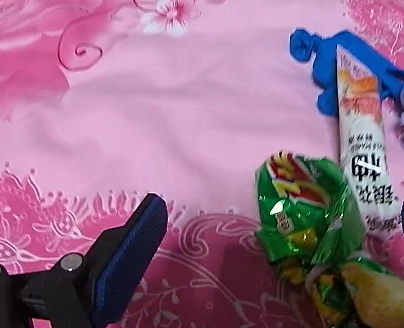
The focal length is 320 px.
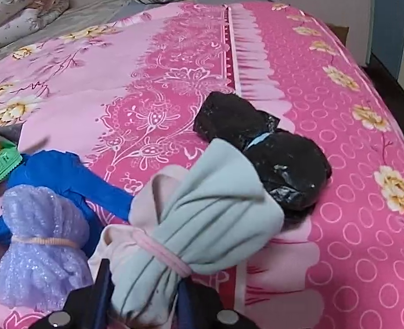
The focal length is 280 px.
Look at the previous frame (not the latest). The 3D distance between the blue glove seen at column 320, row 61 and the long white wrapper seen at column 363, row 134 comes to 9.6 centimeters.
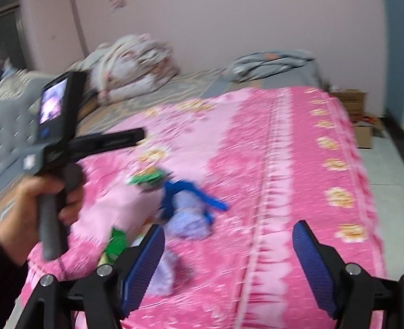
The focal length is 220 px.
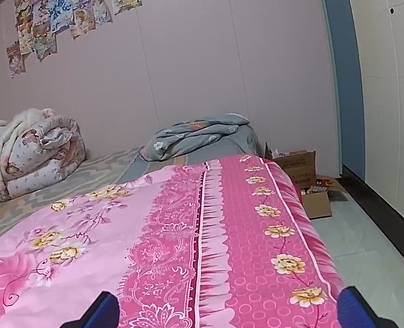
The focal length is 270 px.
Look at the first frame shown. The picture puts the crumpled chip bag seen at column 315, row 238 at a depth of 11.9 centimeters.
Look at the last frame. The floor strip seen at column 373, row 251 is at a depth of 109.6 centimeters.
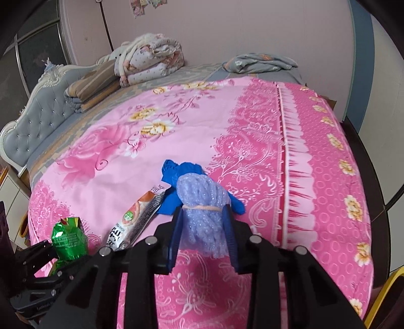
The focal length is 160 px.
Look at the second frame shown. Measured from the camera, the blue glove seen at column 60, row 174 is 19.1 centimeters away.
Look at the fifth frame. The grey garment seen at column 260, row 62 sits 82.2 centimeters from the camera.
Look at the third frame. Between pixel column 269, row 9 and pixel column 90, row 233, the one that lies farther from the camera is pixel column 269, row 9.
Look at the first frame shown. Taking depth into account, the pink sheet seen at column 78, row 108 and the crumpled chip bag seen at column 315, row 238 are 19.5 centimeters apart.
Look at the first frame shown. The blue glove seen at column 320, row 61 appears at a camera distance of 22.6 centimeters.
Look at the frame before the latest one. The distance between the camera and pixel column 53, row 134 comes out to 153.0 centimeters.
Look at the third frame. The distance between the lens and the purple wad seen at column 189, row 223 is 29.9 centimeters.
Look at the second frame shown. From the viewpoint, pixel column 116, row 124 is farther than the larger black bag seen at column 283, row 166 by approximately 10.9 centimeters.
